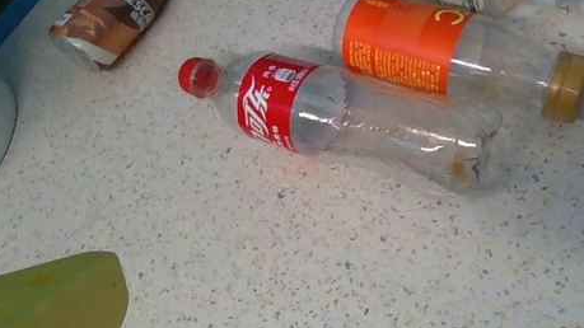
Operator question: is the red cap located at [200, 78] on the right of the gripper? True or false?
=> False
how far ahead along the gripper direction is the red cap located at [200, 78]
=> 273 mm
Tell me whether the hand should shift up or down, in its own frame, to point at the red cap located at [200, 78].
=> Down
